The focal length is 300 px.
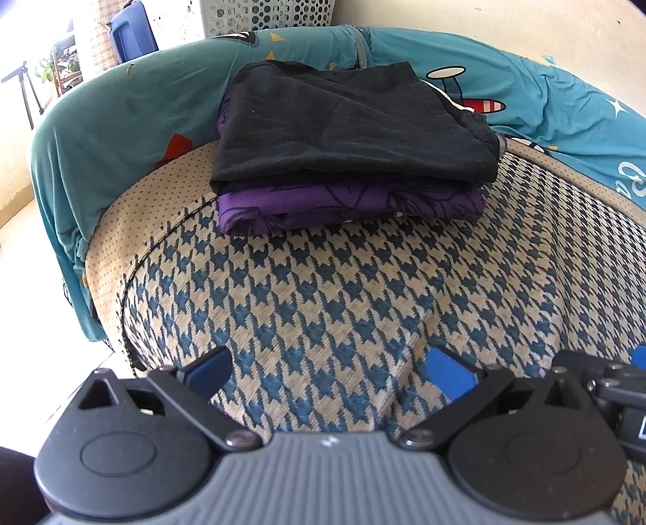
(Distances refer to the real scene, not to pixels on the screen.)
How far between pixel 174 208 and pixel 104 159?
4.00 inches

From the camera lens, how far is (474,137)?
9.15 inches

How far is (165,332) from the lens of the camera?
20.8 centimetres

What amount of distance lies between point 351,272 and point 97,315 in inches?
11.85

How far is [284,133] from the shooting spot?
21.9 cm

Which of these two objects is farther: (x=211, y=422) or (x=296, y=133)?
(x=296, y=133)

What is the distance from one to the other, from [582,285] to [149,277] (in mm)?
414

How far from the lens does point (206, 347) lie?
0.634 ft

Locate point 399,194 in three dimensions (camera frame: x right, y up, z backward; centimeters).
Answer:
(5.4, 6.5, -22.4)

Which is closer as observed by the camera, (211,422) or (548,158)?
(211,422)

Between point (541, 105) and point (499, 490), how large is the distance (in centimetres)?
55.6

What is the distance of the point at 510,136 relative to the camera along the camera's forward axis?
0.403 metres

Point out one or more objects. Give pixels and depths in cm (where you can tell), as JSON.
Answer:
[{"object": "folded black garment", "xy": [347, 125], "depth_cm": 23.1}, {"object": "folded purple patterned garment", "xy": [351, 204], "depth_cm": 21.5}, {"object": "blue container", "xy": [133, 32]}, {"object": "houndstooth cushion", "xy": [343, 306], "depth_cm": 20.7}, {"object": "teal cartoon-print sheet", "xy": [544, 101], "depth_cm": 34.2}]

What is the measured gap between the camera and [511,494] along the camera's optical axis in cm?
3.7

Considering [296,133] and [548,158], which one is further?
[548,158]

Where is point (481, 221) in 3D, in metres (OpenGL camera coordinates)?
(0.160, 0.060, -0.286)

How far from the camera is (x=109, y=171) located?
23.7 centimetres

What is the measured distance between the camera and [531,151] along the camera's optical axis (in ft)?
1.253
